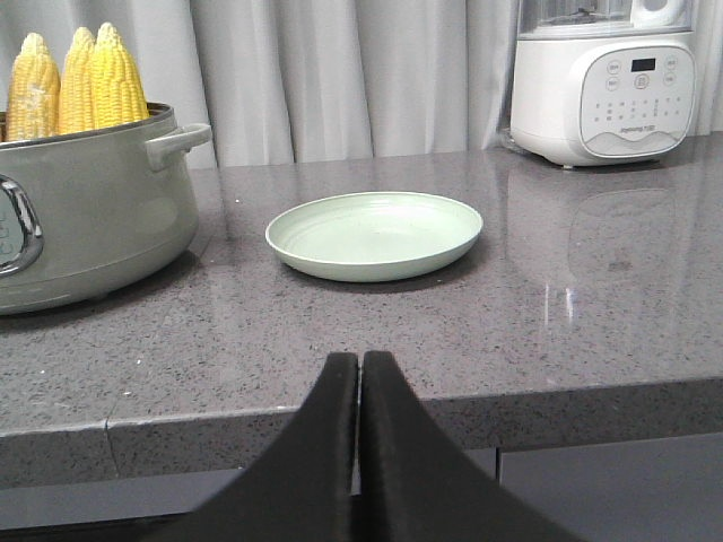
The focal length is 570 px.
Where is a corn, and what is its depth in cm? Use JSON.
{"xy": [119, 101], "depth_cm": 50.5}
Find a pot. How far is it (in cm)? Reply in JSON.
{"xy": [98, 209], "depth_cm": 41.8}
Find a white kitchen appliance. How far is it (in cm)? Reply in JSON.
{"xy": [603, 90], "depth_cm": 68.6}
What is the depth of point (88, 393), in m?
0.345
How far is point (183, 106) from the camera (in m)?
0.869
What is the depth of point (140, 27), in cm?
83.0
